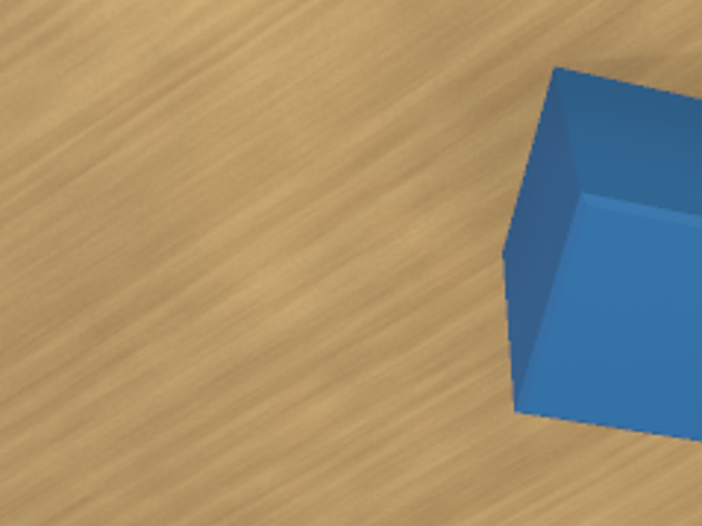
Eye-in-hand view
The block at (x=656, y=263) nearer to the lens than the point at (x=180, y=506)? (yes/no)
yes
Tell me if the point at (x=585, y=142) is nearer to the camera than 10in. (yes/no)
yes
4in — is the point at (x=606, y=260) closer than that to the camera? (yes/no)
no
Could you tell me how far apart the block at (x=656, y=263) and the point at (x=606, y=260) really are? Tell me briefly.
Roughly 0.3in.
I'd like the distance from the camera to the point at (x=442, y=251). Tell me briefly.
Estimated at 8.8in.
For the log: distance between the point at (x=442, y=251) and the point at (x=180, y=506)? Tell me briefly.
Around 3.3in.
